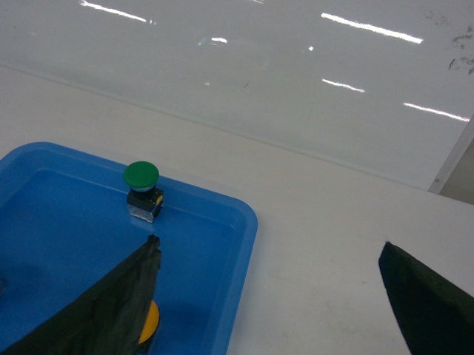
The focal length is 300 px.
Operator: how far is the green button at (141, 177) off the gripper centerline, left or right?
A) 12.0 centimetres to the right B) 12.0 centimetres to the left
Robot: B) 12.0 centimetres to the left
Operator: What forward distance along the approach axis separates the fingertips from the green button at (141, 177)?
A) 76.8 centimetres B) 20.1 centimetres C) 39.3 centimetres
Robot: B) 20.1 centimetres
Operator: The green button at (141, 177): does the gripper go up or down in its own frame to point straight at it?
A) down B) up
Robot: A) down
